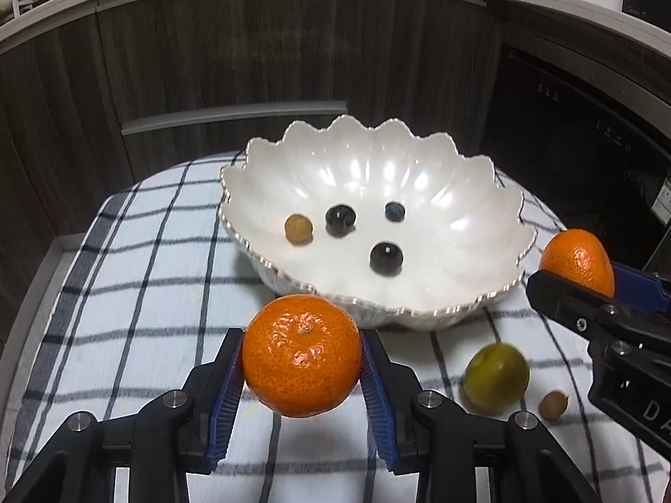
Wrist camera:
Query: Horizontally speaking, is the small brown round fruit at (297,227) between the green-yellow fruit at (498,371) and the left edge of the image?
Result: yes
Query: Suppose the image is rotated 180 degrees. Which of the small brown round fruit at (297,227) or the green-yellow fruit at (498,371) would end up nearer the top edge?
Result: the green-yellow fruit
Query: If a sonar at the camera pinged, whose echo would come back first, the small brown round fruit at (297,227) or the green-yellow fruit at (498,371)?
Result: the green-yellow fruit
Query: After the wrist spins the camera half a turn around its viewing axis, where would the green-yellow fruit at (498,371) be relative to the small brown round fruit at (297,227): right or left?
Result: left
Query: Should the photographer's focus distance for the green-yellow fruit at (498,371) be set nearer or farther compared with that for the small brown round fruit at (297,227)?
Result: nearer
